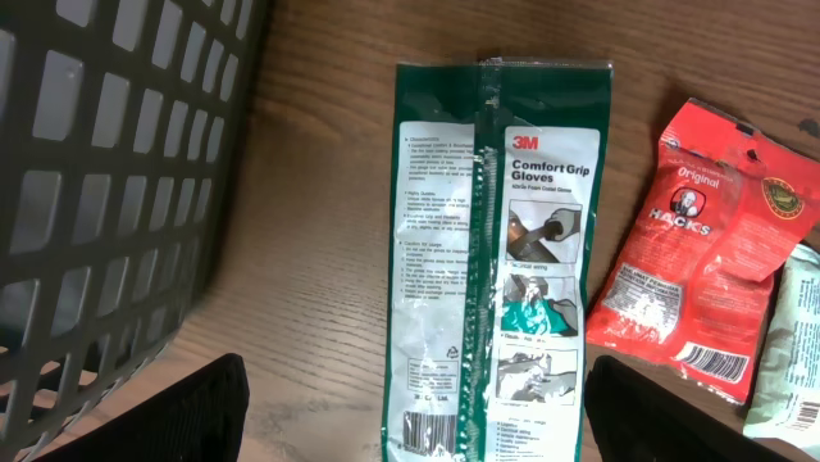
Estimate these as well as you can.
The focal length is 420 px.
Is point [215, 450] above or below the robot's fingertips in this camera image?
below
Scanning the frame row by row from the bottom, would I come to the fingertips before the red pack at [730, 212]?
yes
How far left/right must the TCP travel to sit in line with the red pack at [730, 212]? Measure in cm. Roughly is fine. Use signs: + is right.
19
